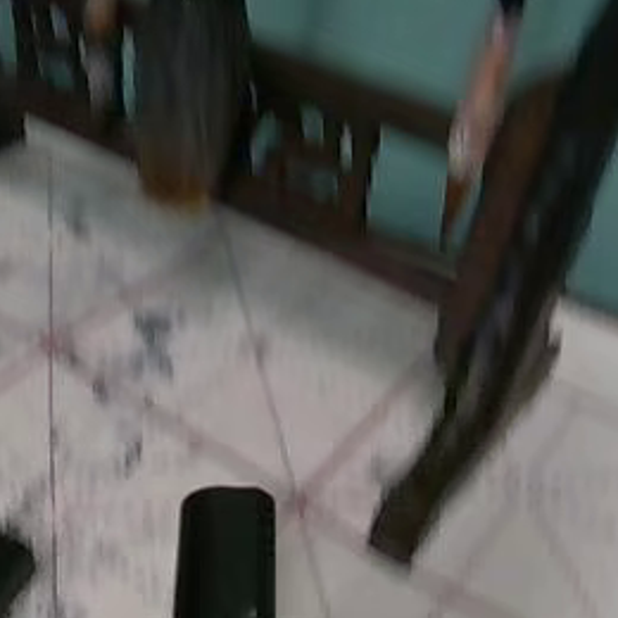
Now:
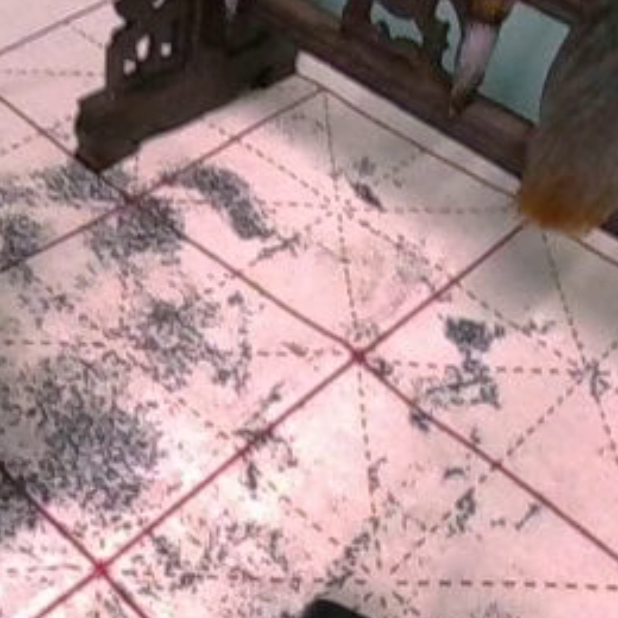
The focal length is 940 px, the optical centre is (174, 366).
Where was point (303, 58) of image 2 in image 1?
[27, 123]
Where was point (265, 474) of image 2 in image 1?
out of view
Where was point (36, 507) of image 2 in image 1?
out of view
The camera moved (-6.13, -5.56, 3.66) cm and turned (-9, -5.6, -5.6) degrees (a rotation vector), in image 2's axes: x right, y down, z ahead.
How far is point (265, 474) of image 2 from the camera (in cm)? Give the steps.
Match in image 1: out of view, so can't triangulate
Depth ≈ 25.1 cm
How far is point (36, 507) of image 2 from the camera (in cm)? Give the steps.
Match in image 1: out of view, so can't triangulate
Depth ≈ 24.2 cm
